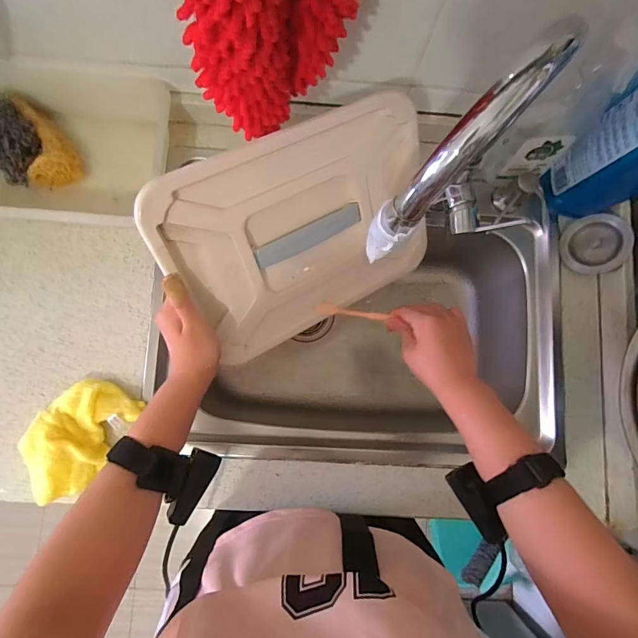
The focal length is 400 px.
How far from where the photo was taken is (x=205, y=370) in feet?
1.297

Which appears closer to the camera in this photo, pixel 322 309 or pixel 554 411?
pixel 322 309

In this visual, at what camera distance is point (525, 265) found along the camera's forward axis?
0.594 metres

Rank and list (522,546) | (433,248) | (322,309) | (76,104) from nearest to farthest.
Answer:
1. (522,546)
2. (322,309)
3. (76,104)
4. (433,248)

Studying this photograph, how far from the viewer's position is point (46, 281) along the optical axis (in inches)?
21.06

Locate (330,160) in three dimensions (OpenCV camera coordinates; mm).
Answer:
(11, -164, 409)

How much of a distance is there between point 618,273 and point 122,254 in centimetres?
68.3

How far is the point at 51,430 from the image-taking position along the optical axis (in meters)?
0.484

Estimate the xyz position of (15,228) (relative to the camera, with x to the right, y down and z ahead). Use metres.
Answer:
(-0.413, -0.123, 0.538)

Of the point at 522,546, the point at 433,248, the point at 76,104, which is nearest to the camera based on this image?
the point at 522,546

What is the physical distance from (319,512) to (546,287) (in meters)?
0.444

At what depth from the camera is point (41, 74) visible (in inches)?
19.80

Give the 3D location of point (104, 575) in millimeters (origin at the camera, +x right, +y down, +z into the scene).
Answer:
(-163, 195, 300)

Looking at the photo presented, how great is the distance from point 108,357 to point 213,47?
0.406 metres

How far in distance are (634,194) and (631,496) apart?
38.5cm

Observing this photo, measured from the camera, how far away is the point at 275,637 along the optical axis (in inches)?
10.31

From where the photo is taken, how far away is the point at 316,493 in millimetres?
522

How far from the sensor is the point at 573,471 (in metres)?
0.549

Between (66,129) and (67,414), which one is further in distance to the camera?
(66,129)

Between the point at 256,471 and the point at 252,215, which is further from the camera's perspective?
the point at 256,471

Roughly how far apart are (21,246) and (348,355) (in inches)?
20.99

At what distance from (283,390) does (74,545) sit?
0.443 metres

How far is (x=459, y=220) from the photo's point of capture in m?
0.512
